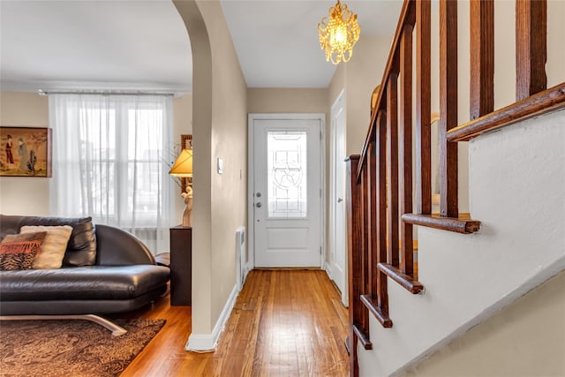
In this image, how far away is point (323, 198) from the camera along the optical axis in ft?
14.6

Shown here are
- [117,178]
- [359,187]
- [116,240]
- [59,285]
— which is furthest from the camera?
[117,178]

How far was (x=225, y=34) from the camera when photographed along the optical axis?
2746mm

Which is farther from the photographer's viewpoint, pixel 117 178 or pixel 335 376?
pixel 117 178

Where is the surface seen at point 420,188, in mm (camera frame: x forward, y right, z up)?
(869, 381, 0)

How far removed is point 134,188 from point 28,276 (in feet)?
6.73

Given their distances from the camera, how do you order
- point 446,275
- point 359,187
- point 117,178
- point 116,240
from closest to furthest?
point 446,275
point 359,187
point 116,240
point 117,178

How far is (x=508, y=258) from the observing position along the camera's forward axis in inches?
21.9

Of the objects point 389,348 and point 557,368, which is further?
point 389,348

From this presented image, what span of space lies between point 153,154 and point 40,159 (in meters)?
1.58

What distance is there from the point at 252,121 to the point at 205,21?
242 centimetres

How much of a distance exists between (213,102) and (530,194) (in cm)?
199

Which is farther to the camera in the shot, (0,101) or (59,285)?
(0,101)

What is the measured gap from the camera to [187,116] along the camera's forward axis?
15.1ft

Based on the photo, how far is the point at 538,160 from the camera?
0.50 m

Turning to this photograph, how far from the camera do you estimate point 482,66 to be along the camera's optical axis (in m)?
0.63

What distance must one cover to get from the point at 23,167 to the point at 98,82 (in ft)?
5.34

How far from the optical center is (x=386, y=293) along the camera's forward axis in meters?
1.17

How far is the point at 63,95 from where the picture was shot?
4430mm

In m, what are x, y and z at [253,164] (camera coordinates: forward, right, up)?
(4.45, -0.40, 0.34)

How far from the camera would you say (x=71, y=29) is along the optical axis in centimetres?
302

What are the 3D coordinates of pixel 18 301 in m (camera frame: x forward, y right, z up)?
(2.47, -2.07, -0.89)

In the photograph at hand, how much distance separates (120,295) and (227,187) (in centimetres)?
121
